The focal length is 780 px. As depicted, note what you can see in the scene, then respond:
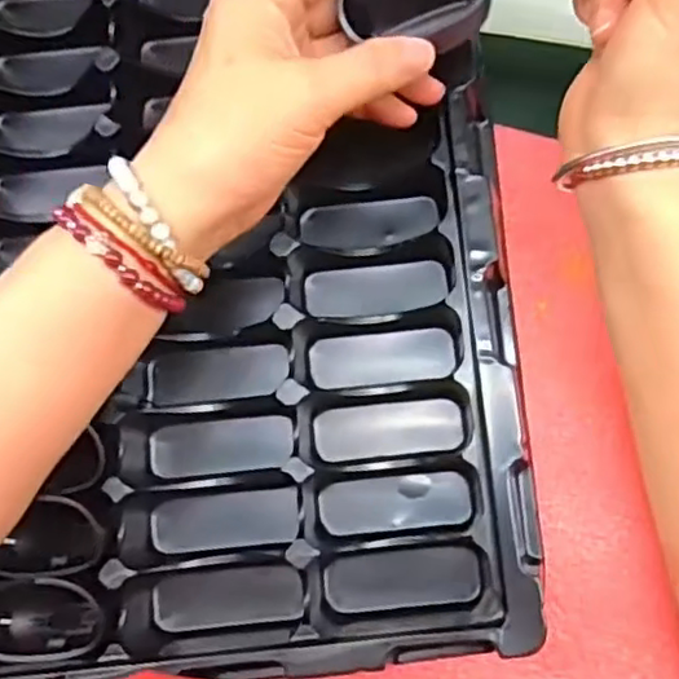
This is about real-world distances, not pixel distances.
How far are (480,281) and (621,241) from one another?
0.06m

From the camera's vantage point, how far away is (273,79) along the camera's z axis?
0.876 feet

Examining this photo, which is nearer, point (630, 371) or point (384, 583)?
point (630, 371)

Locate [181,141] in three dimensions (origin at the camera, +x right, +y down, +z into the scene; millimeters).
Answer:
(-54, -69, 275)

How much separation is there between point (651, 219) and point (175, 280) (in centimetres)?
17.0

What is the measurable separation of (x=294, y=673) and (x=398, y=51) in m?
0.23

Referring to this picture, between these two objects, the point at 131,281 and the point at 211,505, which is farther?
the point at 211,505

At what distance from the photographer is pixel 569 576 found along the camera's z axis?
0.32 meters

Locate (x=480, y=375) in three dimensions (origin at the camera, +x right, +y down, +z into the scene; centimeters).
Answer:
(5.5, 1.4, 29.9)

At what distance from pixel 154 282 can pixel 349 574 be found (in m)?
0.15

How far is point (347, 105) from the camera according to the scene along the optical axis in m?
0.28

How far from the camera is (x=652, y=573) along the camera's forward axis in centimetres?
32.0

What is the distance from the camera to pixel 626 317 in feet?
0.92

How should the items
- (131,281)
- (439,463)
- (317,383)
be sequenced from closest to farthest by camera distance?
(131,281)
(439,463)
(317,383)

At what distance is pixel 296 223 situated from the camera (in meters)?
0.36

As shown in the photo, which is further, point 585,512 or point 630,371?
point 585,512

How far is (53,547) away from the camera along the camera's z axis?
1.112 ft

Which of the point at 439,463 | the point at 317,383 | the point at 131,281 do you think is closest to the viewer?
the point at 131,281

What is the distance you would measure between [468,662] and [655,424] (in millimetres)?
127

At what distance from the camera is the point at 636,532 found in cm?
32.3

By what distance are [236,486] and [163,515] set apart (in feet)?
0.14

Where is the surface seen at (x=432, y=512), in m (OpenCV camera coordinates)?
(0.040, 0.073, 0.331)

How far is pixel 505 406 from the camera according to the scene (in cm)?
29.6
